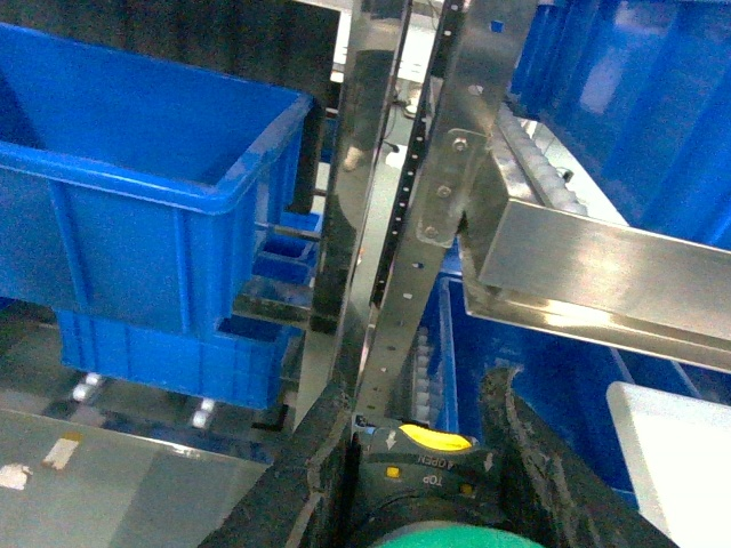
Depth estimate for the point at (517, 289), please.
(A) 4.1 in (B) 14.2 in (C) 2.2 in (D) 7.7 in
B
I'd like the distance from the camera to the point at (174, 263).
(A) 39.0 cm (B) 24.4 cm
A
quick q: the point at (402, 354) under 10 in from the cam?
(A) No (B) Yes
A
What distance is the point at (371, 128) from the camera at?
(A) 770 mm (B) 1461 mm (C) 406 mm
C
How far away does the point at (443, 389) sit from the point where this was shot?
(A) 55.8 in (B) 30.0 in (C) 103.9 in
B
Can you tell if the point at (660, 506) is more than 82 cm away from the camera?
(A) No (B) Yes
A
